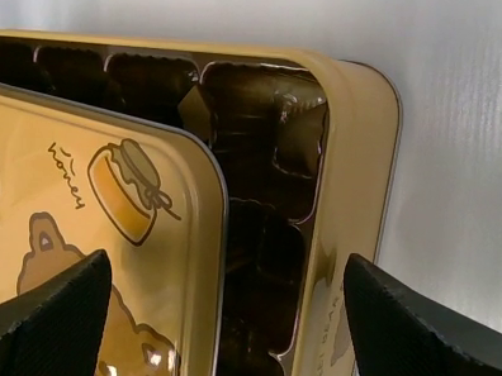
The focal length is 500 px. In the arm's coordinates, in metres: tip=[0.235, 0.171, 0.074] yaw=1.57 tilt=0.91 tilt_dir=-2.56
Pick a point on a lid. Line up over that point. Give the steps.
Lid: pixel (43, 180)
Going straight down, the gripper lands at: (225, 267)
Offset right in the picture ≈ -0.065 m
Offset up in the picture ≈ 0.024 m
Picture right, in the arm's axes = (cos(yaw), sin(yaw)) = (cos(1.57), sin(1.57)) = (0.001, 1.000)
Picture up, in the arm's axes = (-sin(yaw), cos(yaw)) = (-1.000, 0.001)
Move = offset right × picture right + offset up × picture up = -0.065 × (0.001, 1.000) + 0.024 × (-1.000, 0.001) = (-0.024, -0.065) m
Target = tip + move = (0.235, 0.171) + (-0.024, -0.065) = (0.211, 0.106) m
Distance to move = √((-0.024)² + (-0.065)²) = 0.069 m
Lined up to begin with (within 0.02 m)? 0.069 ≥ 0.02, so no
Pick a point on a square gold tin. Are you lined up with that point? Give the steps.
Square gold tin: pixel (336, 136)
Going straight down, the gripper lands at: (225, 267)
Offset right in the picture ≈ 0.032 m
Offset up in the picture ≈ 0.039 m
Picture right, in the arm's axes = (cos(yaw), sin(yaw)) = (cos(1.57), sin(1.57)) = (0.001, 1.000)
Picture up, in the arm's axes = (-sin(yaw), cos(yaw)) = (-1.000, 0.001)
Move = offset right × picture right + offset up × picture up = 0.032 × (0.001, 1.000) + 0.039 × (-1.000, 0.001) = (-0.039, 0.032) m
Target = tip + move = (0.235, 0.171) + (-0.039, 0.032) = (0.196, 0.203) m
Distance to move = √((-0.039)² + 0.032²) = 0.050 m
Lined up (within 0.02 m)? 0.050 ≥ 0.02, so no
